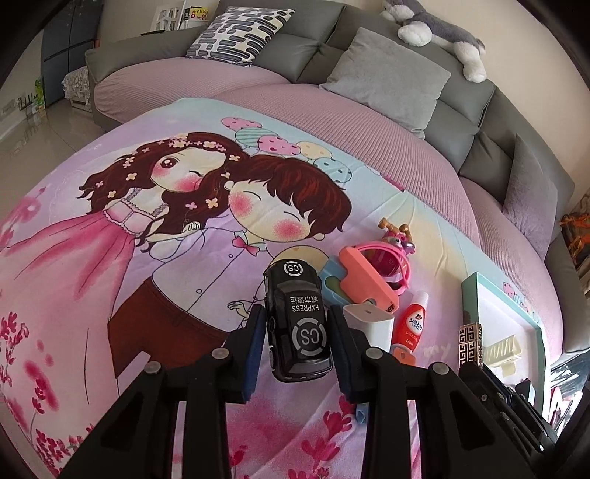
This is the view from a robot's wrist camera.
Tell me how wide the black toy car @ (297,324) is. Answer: 3.0 cm
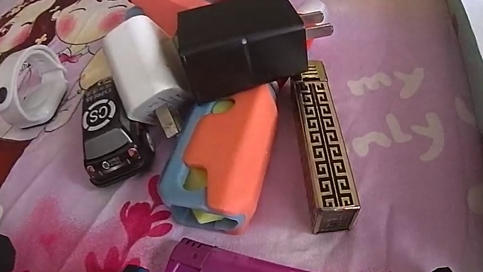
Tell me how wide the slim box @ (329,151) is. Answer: 1.7 cm
